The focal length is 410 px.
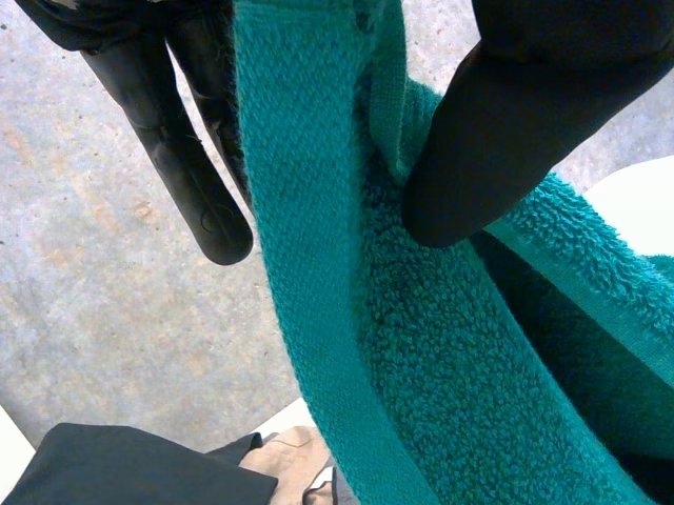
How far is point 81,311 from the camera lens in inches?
25.35

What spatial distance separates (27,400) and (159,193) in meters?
0.374

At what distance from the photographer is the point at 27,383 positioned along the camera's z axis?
625 mm

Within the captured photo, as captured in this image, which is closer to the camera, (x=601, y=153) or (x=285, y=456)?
(x=285, y=456)

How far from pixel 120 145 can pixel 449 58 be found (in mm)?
629

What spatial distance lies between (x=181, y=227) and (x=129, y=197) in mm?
94

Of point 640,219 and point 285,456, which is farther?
point 640,219

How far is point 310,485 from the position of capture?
1.345 feet

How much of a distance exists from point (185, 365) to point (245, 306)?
0.137 meters

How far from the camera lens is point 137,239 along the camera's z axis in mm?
665

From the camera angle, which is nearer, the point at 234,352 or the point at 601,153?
the point at 234,352

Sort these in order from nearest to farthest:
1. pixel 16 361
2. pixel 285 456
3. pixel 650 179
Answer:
1. pixel 285 456
2. pixel 16 361
3. pixel 650 179

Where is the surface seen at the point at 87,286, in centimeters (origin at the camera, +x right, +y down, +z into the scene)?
(-39.4, 4.8, 64.6)

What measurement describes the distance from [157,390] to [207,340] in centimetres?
11.2

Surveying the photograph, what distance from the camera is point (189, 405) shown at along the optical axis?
68.5 centimetres

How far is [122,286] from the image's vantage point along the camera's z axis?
660 mm

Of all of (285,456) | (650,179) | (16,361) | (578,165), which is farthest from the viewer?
(578,165)

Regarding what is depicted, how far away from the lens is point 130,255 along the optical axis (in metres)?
0.663

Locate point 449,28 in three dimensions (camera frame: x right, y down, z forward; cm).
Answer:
(22.1, -45.2, 81.6)

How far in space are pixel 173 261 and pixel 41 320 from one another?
21.1 centimetres

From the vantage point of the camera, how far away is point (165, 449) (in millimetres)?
414

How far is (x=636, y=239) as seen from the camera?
1.891 feet

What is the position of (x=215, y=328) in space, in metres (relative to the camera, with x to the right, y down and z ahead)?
(-0.207, 0.123, 0.697)
